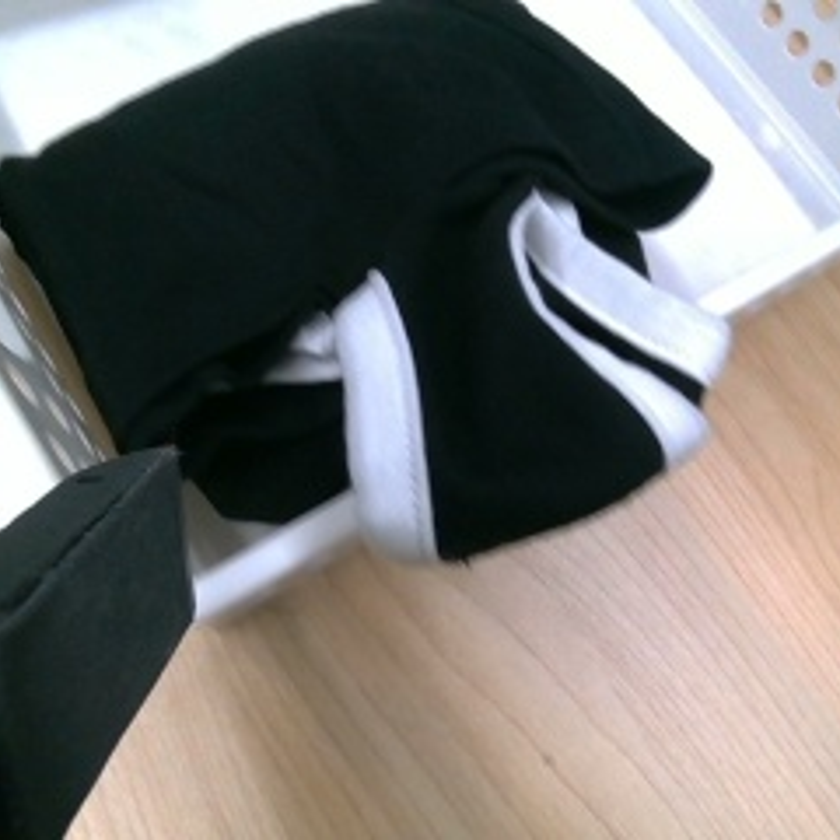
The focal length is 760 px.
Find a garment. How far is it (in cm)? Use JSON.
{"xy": [306, 208], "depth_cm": 17.4}
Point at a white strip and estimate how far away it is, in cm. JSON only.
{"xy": [390, 502], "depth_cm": 11.6}
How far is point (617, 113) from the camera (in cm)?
19.4
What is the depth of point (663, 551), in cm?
21.7
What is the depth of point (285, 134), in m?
0.18
